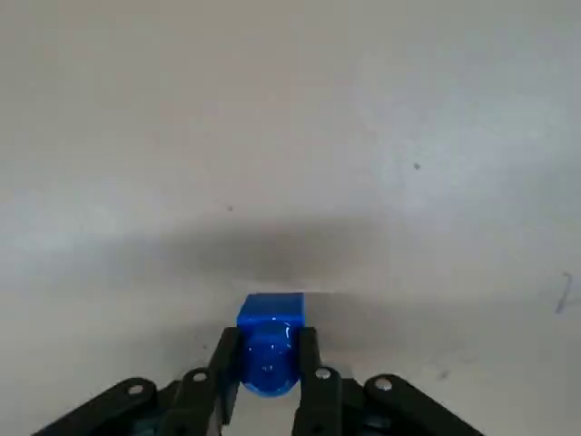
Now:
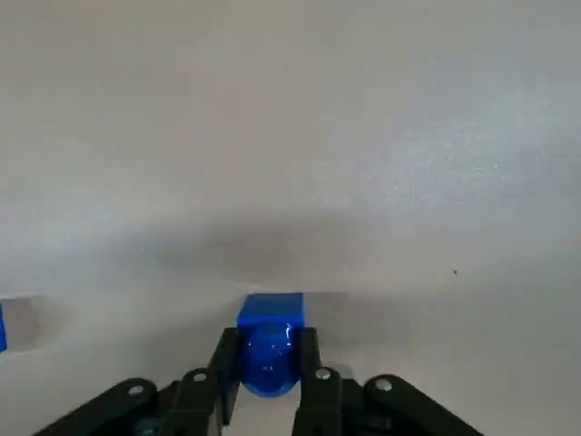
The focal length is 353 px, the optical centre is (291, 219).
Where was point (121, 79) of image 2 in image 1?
out of view
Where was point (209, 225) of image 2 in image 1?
[19, 164]
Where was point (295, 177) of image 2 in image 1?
[92, 119]
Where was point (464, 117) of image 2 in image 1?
[241, 62]
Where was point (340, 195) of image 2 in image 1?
[131, 136]
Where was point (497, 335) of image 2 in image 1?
[268, 271]
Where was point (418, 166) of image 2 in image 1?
[199, 109]
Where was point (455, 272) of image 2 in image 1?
[232, 210]
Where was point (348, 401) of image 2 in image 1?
on the gripper
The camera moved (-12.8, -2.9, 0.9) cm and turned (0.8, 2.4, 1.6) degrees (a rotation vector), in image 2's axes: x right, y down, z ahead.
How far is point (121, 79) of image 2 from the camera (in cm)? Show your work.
Match in image 1: out of view, so can't triangulate
Estimated depth ~ 19.8 cm
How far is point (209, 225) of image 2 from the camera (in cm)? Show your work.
Match in image 1: (19, 164)
Lens distortion: small
Without the rotation = (19, 164) rotated by (-0.8, -2.4, -1.6) degrees = (-6, 175)
Disparity in x = -6 - 209 = -215 px
Pixels from centre = -6 - 291 = -297 px
Depth = (focal length * move right - pixels from centre * move ahead) / disparity = (353 * (-12.8) - (-297) * 0.9) / (-215) = (-4518.4 - (-267.3)) / (-215) = -4251.1 / (-215) = 19.8 cm
